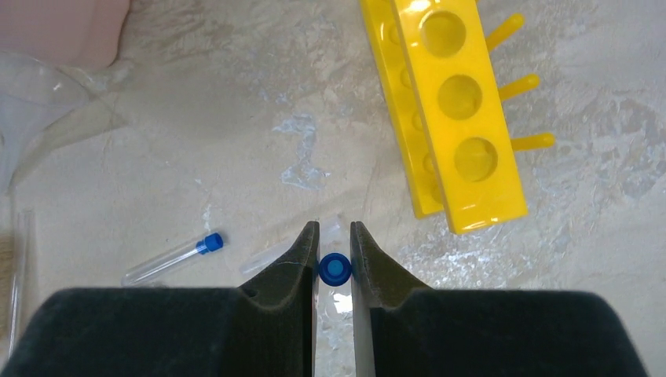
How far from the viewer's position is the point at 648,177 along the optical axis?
25.9cm

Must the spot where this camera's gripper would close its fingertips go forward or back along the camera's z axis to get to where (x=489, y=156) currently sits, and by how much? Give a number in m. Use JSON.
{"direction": "forward", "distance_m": 0.024}

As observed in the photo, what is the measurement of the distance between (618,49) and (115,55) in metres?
0.376

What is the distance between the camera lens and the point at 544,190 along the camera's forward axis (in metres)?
0.261

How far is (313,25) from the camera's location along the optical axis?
10.01 inches

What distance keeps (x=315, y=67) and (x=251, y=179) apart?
0.321 feet

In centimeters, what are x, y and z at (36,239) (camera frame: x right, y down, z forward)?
(-23.9, 3.6, 26.6)

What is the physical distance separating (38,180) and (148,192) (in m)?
0.088

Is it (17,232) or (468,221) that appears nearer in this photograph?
(468,221)

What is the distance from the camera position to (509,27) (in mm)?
178

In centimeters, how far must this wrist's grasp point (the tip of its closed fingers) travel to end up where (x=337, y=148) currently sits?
12.1

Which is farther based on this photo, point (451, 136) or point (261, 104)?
point (261, 104)

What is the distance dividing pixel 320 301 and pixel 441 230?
10.9cm

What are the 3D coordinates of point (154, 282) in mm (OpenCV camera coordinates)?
(-146, 70, 268)

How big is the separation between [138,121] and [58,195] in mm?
87

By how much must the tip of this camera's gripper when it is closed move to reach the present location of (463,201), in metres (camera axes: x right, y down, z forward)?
(0.064, -0.011, 0.021)

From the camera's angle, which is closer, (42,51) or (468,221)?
(468,221)

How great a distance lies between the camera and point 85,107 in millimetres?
259

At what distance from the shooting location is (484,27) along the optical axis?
251 mm

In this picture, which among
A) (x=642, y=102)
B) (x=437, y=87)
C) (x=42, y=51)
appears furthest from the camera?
(x=642, y=102)

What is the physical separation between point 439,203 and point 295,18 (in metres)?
0.174

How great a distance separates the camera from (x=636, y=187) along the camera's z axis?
26.0 cm

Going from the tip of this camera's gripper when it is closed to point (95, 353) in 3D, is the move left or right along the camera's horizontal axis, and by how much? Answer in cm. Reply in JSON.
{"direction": "left", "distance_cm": 2.1}

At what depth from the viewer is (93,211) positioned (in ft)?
0.867

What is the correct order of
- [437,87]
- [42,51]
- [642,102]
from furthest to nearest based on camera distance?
[642,102] > [42,51] > [437,87]

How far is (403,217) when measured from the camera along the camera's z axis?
26.3cm

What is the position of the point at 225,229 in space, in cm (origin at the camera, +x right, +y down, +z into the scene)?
(-8.8, 2.8, 26.5)
